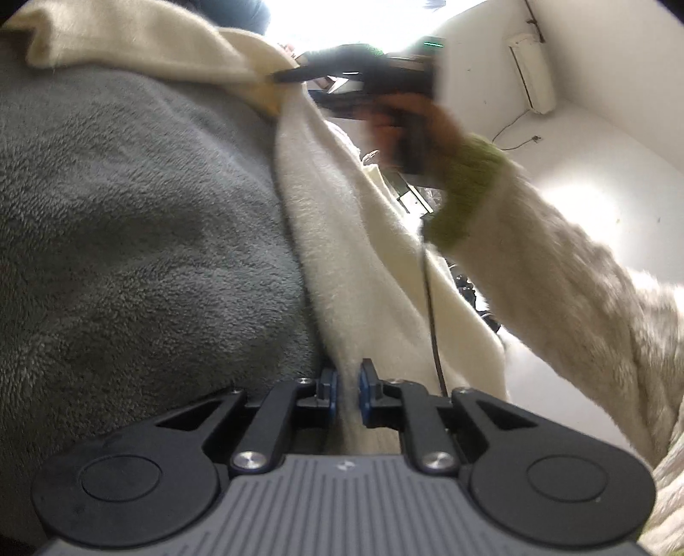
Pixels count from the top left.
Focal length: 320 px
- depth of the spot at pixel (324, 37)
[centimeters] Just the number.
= 211.6
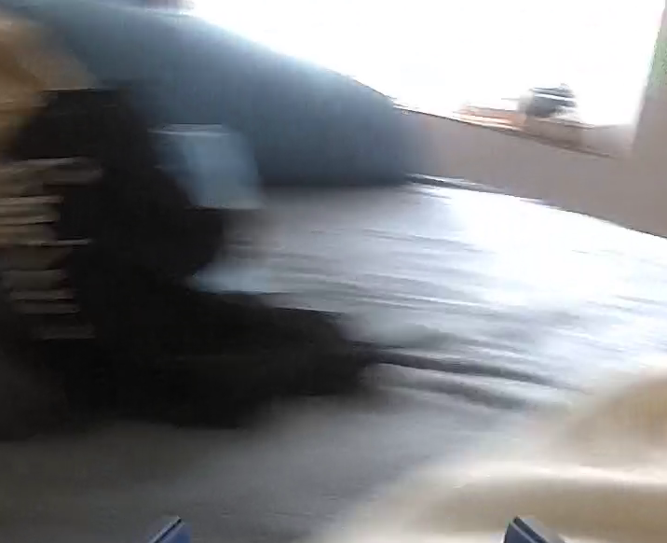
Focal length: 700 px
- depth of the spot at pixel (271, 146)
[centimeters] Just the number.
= 113.0
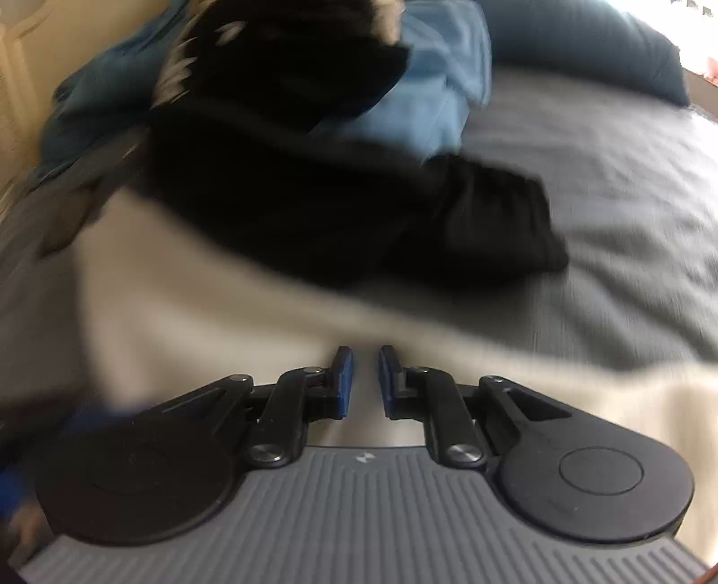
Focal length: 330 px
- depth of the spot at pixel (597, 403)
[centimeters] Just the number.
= 12.1
